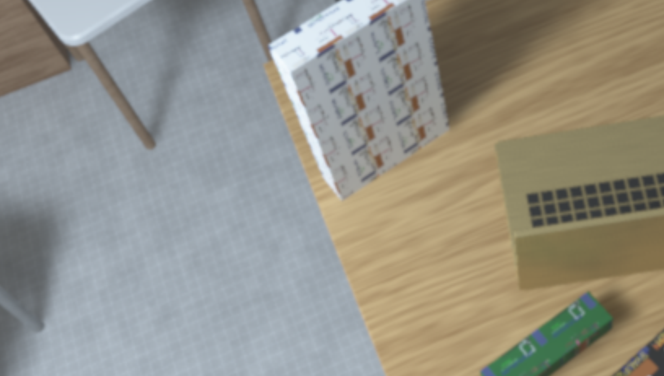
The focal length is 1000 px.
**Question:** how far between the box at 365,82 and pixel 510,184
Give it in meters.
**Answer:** approx. 0.26 m

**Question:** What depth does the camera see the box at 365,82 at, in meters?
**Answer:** approx. 1.20 m

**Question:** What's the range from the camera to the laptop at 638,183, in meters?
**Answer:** approx. 1.28 m

